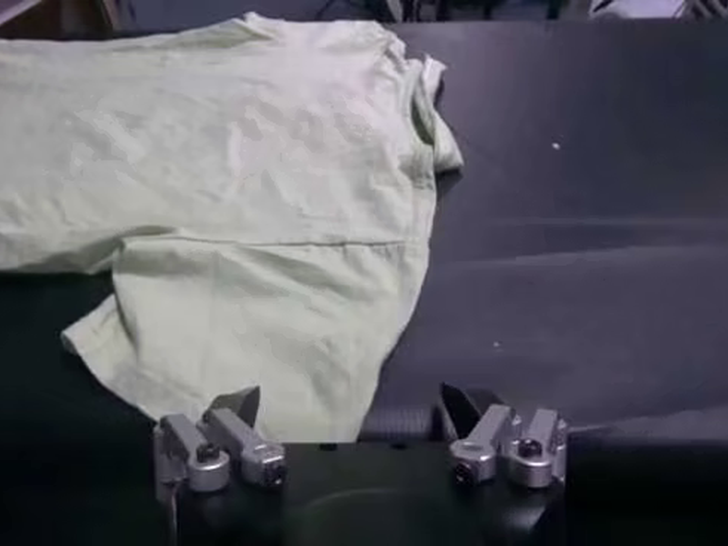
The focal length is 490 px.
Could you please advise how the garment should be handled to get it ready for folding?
Spread it flat and smooth the wrinkles.

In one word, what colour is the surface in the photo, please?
Black

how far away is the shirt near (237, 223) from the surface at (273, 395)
Around 13.5 centimetres.

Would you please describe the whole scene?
A pale, light-green short-sleeved shirt lies slightly wrinkled on a dark surface, with part of it running out of view on the left. Two metallic gripper jaws with dark tips are visible at the bottom of the photo. Some indistinct background items can be seen along the top edge.

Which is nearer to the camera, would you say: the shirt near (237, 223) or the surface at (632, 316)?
The surface at (632, 316) is the nearer one.

